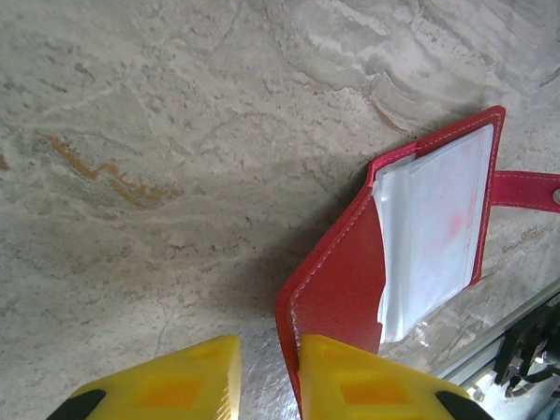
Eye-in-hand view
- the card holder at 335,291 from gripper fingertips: 2 inches.
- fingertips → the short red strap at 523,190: 7 inches.
